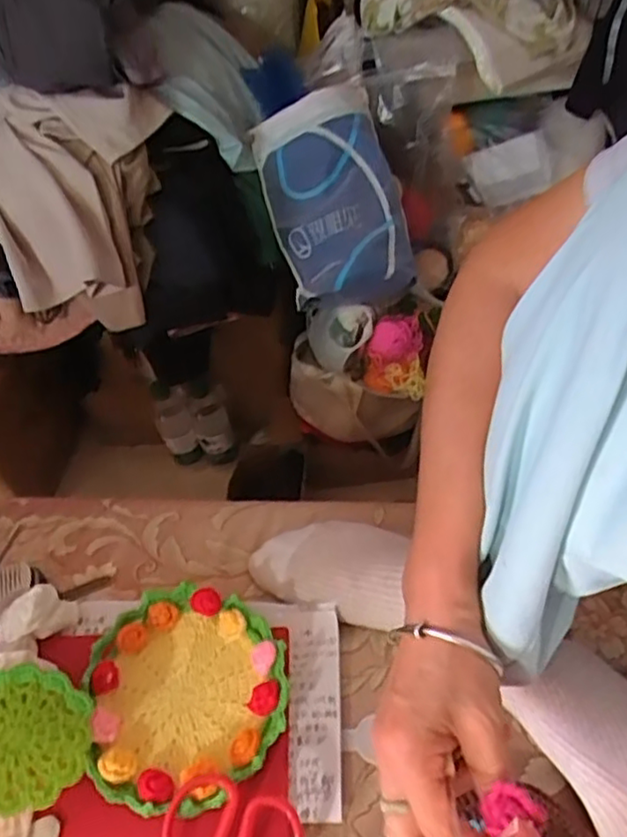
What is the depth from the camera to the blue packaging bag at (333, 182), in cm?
87.7
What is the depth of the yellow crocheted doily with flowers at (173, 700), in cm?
46.3
